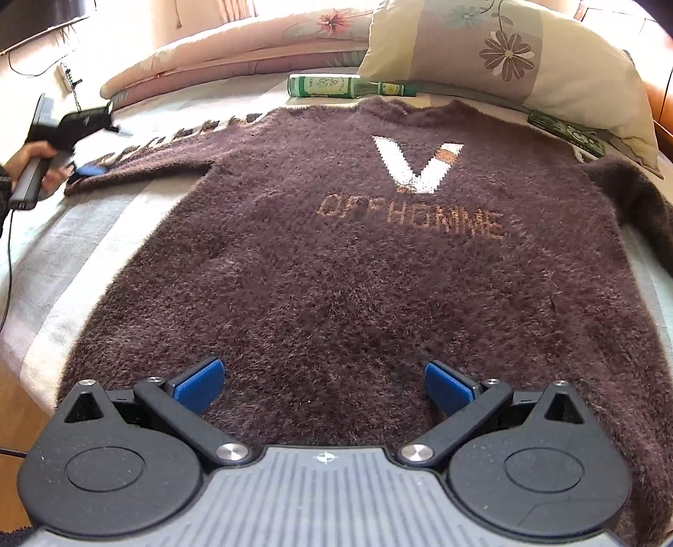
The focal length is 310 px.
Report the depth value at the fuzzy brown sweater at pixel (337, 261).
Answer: ~0.207 metres.
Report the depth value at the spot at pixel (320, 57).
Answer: ~0.688 metres.
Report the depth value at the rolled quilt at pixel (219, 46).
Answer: ~0.702 metres.
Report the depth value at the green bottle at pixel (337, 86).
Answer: ~0.487 metres.
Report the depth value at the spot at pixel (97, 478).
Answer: ~0.038 metres.
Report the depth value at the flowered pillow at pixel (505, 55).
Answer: ~0.374 metres.
